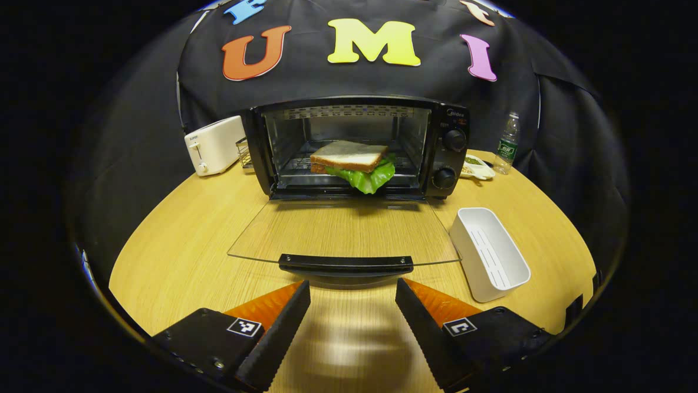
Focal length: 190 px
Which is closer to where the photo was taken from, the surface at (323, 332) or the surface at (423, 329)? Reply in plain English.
Of the two, the surface at (323, 332) and the surface at (423, 329), the one nearest the camera is the surface at (423, 329).
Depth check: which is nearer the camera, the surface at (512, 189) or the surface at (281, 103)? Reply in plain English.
Between the surface at (512, 189) and the surface at (281, 103), the one closer to the camera is the surface at (281, 103).
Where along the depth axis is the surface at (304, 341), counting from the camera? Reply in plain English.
The z-distance from the camera to the surface at (304, 341) is 129 millimeters.
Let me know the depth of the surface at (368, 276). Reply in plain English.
The surface at (368, 276) is at a depth of 173 millimeters.
